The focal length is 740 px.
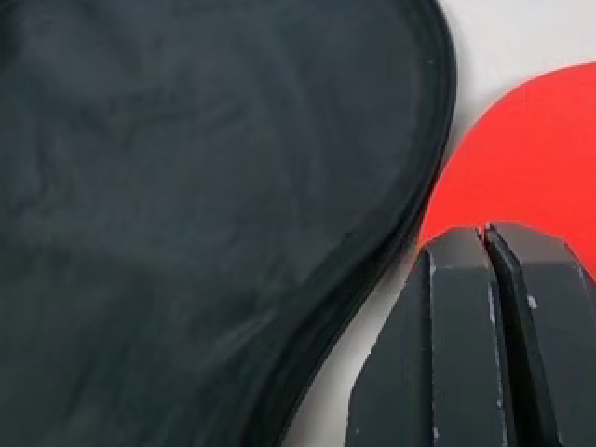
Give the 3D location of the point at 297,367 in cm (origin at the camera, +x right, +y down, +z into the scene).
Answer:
(0.0, 3.2, 17.0)

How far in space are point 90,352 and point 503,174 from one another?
0.357 feet

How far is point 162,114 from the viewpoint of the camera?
0.218 metres

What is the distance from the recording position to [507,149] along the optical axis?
0.191m

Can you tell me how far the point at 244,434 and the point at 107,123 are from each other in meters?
0.101

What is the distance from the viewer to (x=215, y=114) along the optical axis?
0.216m

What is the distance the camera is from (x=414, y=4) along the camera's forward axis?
0.773 ft

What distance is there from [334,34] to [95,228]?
0.300 feet

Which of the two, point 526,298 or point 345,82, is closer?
point 526,298

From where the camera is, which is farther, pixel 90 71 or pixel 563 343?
pixel 90 71

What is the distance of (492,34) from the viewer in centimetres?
22.5

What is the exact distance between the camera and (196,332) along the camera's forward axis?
17.8 cm

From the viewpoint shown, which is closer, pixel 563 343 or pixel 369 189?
pixel 563 343

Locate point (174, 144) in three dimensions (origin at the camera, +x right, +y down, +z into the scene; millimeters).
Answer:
(-34, -22, 212)

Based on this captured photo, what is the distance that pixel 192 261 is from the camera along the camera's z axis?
0.624ft

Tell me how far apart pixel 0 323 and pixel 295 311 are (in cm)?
7.0

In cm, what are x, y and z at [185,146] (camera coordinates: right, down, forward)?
(-3.1, -2.2, 21.1)

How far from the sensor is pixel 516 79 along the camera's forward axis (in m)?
0.215

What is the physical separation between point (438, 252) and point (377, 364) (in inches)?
0.68

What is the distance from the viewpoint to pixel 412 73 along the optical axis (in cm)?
22.0
